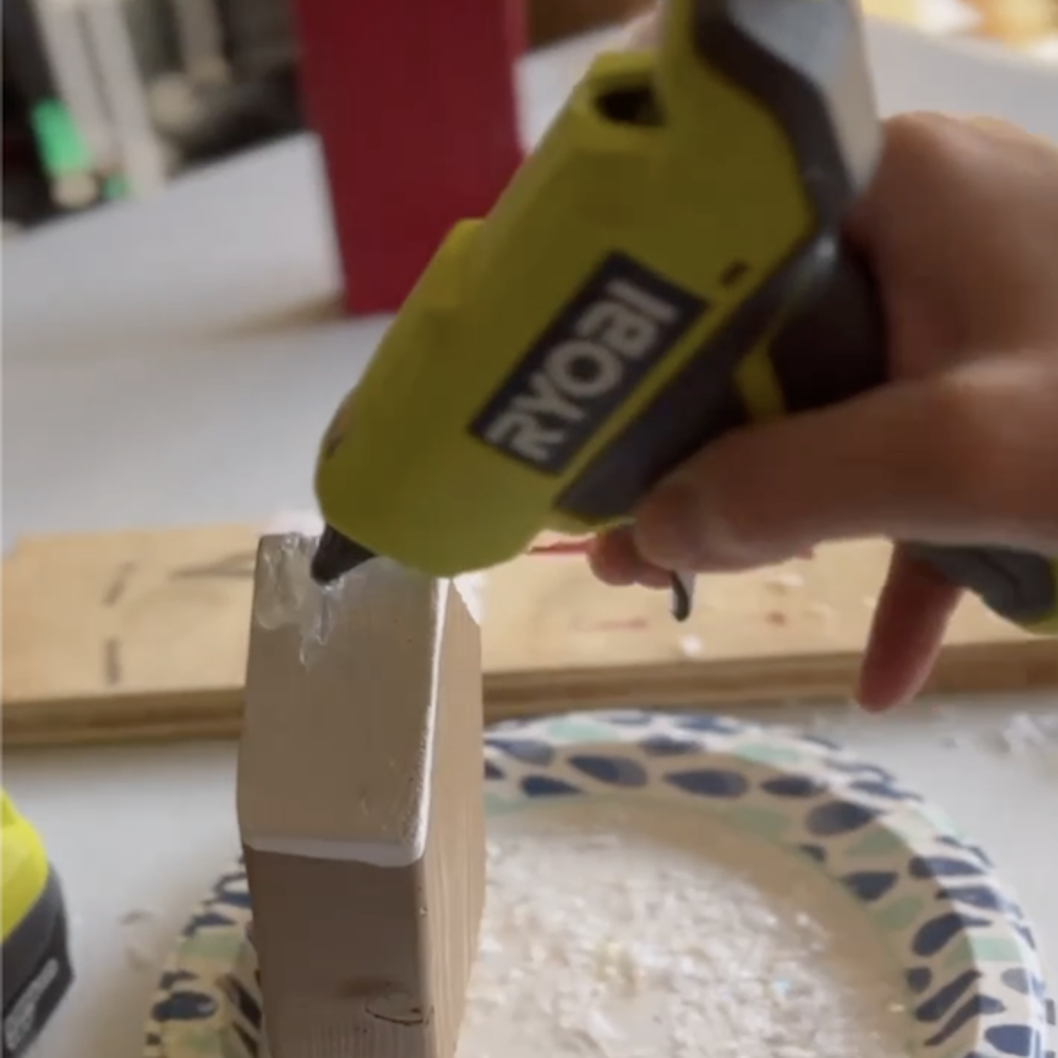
Let me know the depth of the glue gun nozzle at x=335, y=556. Give it in cm. Leave out the unit.
50.8
Find the depth of the black rubber grip at x=854, y=367. Give it in cm. Leave out the unit.
47.9
How wide should I open the fingers to get around the glue gun nozzle at x=335, y=556, in cm? Leave out the unit.
1.1
